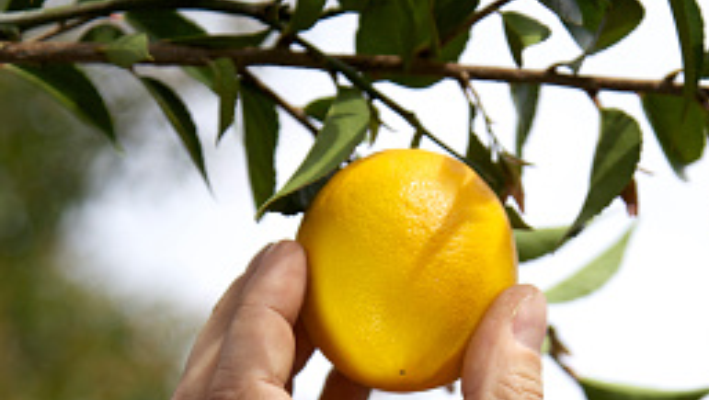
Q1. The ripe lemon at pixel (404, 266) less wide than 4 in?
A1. Yep.

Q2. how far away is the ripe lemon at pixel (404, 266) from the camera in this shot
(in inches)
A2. 25 in.

